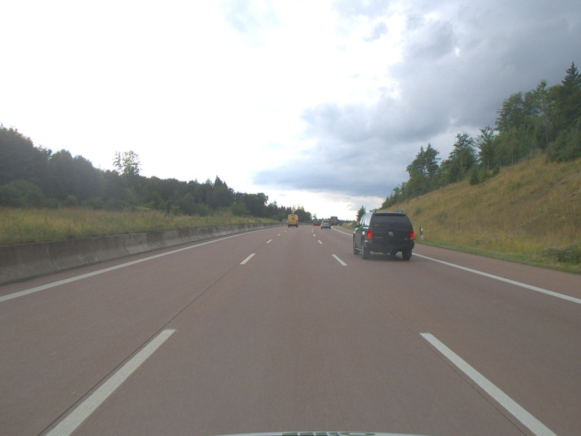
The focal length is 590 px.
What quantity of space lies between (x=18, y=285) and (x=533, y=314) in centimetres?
1049

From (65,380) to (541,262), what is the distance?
18.8 m

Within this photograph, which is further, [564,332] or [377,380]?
[564,332]

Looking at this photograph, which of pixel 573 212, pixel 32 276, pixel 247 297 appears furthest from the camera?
pixel 573 212

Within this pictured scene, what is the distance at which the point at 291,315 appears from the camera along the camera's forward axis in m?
9.21

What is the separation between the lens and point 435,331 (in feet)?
26.3

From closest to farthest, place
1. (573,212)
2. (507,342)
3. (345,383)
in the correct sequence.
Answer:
(345,383) → (507,342) → (573,212)

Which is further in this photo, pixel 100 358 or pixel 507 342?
pixel 507 342

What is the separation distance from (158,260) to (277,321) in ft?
42.4

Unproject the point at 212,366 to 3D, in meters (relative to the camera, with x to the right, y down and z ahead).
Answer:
(-0.81, 1.47, 6.09)

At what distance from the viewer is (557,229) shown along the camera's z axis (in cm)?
3139

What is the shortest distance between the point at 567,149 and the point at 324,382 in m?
51.1

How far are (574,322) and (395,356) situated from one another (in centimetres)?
396

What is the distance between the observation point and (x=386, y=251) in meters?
20.9

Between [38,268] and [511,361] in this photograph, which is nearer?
[511,361]

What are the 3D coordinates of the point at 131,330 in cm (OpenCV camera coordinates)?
(-214, 144, 795)

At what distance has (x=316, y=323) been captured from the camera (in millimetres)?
8652

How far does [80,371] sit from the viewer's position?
583 cm

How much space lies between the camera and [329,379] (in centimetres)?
560

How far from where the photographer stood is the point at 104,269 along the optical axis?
1703 centimetres

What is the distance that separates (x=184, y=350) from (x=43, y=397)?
2024mm

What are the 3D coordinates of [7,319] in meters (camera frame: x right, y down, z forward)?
(-4.20, 1.43, 8.76)

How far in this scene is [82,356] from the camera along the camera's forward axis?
6456 mm
